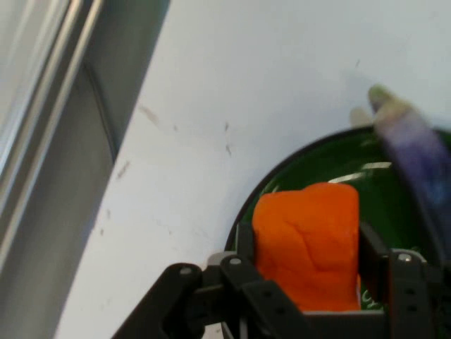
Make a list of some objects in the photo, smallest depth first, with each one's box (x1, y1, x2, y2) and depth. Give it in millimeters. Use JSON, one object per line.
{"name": "purple eggplant", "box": [369, 85, 451, 265], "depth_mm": 257}
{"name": "dark green plate", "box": [226, 128, 428, 259], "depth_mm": 303}

